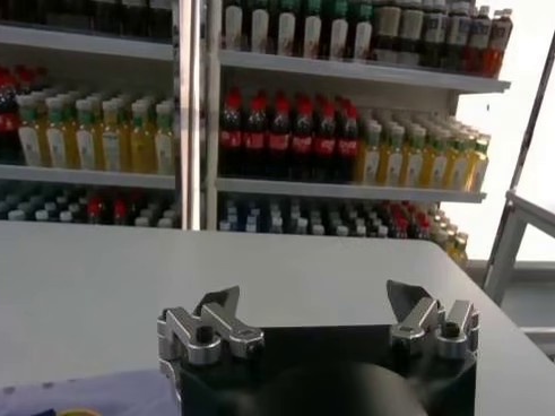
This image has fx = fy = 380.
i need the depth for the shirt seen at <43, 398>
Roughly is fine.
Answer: 12 in
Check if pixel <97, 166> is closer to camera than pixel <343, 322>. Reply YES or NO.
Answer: NO
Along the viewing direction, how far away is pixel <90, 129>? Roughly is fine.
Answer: 43 in
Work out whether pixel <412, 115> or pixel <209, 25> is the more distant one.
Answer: pixel <412, 115>
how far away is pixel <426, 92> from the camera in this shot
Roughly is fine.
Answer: 56 in
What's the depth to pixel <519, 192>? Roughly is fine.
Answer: 40 in
